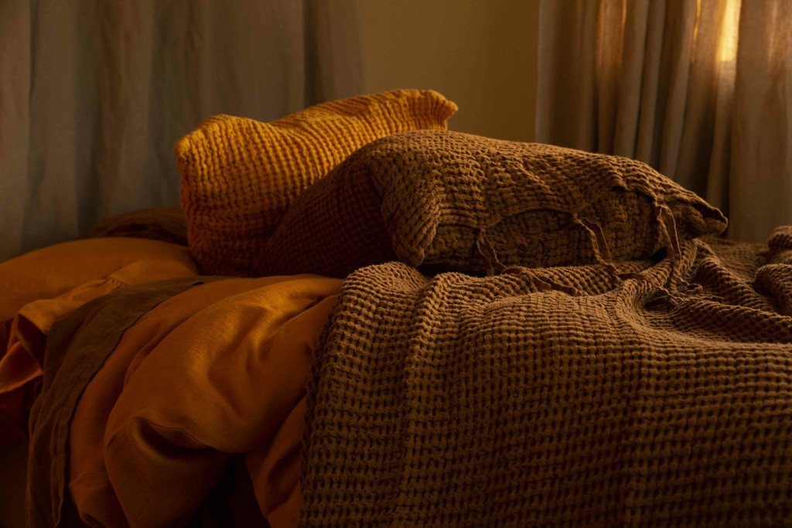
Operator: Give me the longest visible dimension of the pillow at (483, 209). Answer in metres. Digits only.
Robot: 0.61
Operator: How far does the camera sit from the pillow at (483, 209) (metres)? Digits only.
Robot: 1.39
